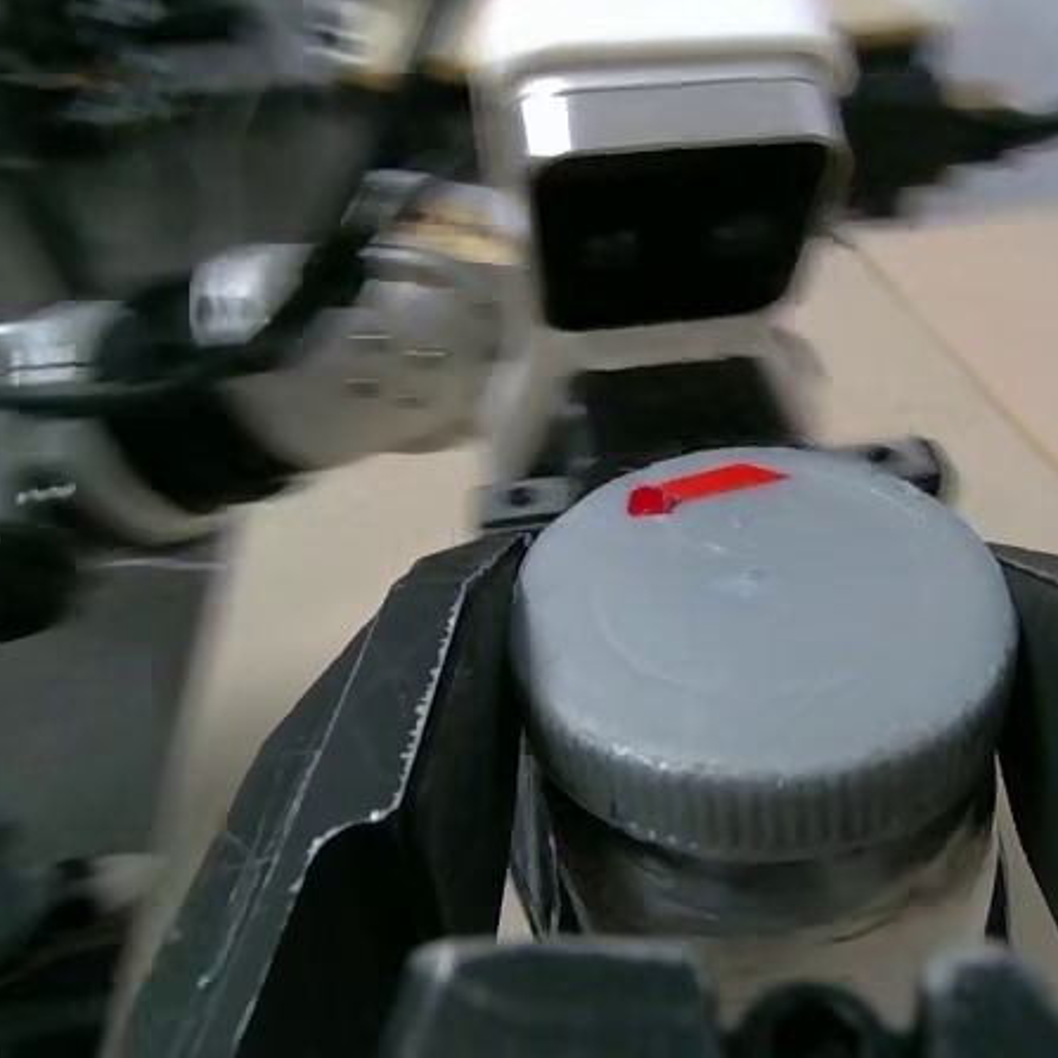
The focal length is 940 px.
Because of the grey lid, which side of the frame is the risky lane, left or right? right
Sweeping upward from the bottom border of the picture, would the grey lid be reached before the red strip? yes
If the robot turns its camera a little to the right, does the red strip move toward the middle of the view? yes
For someone looking through this camera's viewfinder, is the grey lid on their left or right? right
